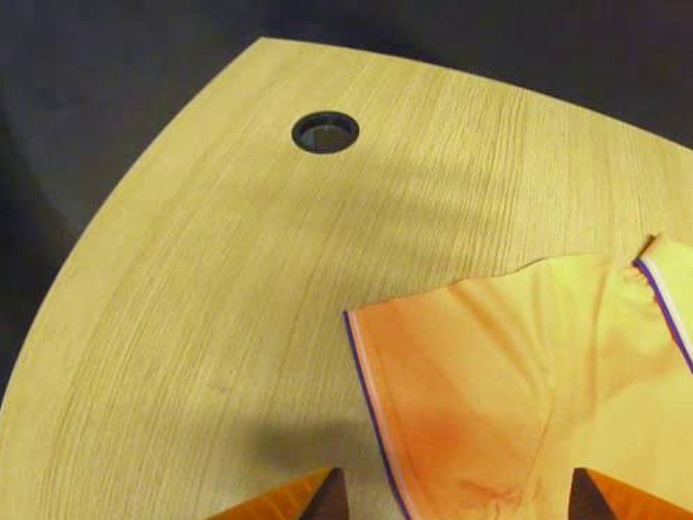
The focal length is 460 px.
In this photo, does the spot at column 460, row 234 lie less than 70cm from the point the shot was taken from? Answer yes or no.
yes
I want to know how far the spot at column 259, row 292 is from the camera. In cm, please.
It's 28.5cm away.
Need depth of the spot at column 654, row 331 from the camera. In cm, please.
25.7cm from the camera.
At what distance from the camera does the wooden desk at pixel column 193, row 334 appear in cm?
Estimated at 27.0cm.
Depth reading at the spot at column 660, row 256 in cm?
The camera is 28.6cm from the spot at column 660, row 256.
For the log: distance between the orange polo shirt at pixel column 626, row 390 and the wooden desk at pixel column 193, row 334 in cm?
It comes to 28.2cm.
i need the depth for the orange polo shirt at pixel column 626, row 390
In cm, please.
Looks like 23.5cm.
